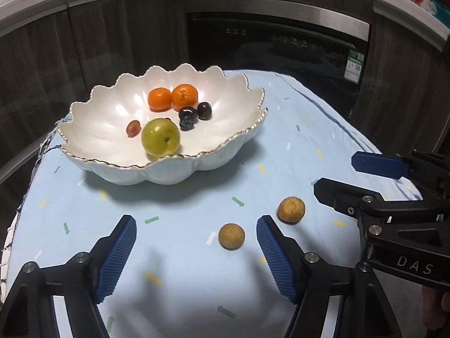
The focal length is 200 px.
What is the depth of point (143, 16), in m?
0.497
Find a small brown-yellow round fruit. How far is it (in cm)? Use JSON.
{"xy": [291, 210], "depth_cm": 16.9}
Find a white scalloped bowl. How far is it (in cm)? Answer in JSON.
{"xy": [98, 144], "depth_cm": 26.7}
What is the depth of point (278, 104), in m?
0.354
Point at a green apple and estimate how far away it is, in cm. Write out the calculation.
Pixel: (159, 136)
Endpoints: (141, 141), (179, 132)
Size in the image = √((179 - 141)² + (141 - 132)²) = 39 px
True size ≈ 4.6 cm
Distance from the camera = focal length × true size / size in the image = 200 × 4.6 / 39 = 23.6 cm
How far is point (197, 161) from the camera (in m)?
0.176
